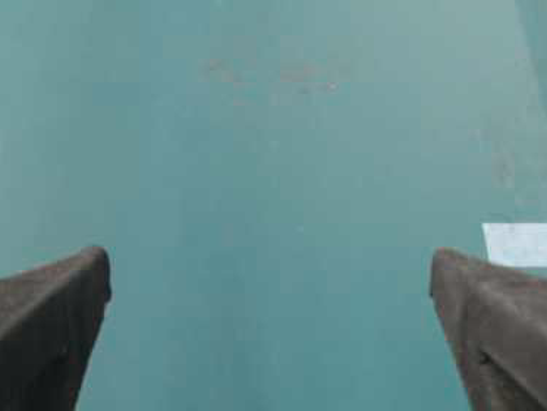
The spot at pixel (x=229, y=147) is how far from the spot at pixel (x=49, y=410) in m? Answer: 0.216 metres
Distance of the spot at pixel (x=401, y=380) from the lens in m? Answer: 0.285 metres
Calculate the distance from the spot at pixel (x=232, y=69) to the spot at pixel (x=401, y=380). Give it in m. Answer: 0.140 metres
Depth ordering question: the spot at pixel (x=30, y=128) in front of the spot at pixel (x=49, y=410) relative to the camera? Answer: nope
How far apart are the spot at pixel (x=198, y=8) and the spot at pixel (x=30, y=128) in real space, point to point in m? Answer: 0.089 metres
